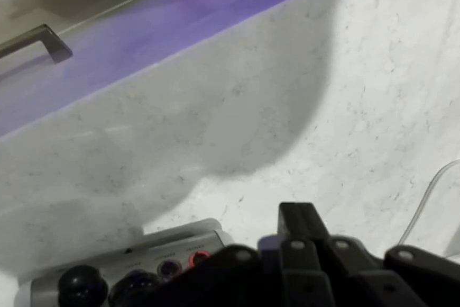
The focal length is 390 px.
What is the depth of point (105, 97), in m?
0.228
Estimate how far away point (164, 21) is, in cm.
33.3
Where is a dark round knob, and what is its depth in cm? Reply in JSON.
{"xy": [82, 285], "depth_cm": 22.8}
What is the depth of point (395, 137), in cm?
34.5
